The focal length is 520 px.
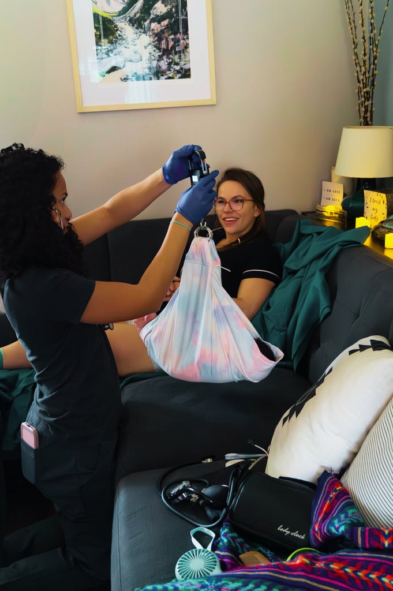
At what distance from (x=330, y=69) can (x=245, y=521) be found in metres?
2.09

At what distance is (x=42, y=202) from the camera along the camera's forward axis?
49.6 inches

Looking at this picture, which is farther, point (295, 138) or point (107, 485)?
point (295, 138)

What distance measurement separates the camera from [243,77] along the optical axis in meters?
2.37

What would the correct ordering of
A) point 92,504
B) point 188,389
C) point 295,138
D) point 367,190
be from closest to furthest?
point 92,504, point 188,389, point 367,190, point 295,138

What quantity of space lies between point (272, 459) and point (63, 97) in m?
1.80

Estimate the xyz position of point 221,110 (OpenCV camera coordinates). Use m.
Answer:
(0.12, -0.85, 2.40)

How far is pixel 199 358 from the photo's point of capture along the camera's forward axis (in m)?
1.55

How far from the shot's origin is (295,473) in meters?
1.15

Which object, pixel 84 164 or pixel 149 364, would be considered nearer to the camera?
pixel 149 364

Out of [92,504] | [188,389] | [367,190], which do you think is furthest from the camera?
[367,190]

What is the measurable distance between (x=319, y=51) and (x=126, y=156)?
100cm

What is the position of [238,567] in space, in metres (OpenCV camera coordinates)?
(0.07, 0.48, 0.93)

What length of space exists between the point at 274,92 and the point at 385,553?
2.07 meters

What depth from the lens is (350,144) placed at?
214 centimetres

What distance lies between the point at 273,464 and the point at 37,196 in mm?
843

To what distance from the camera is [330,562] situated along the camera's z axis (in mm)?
828

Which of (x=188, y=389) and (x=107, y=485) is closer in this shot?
(x=107, y=485)

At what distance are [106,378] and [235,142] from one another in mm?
1444

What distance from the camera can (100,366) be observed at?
1.44m

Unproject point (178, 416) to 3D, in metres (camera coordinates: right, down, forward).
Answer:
(-0.06, 0.37, 1.61)

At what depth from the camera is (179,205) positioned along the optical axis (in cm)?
144

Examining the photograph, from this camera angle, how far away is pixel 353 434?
1102 millimetres
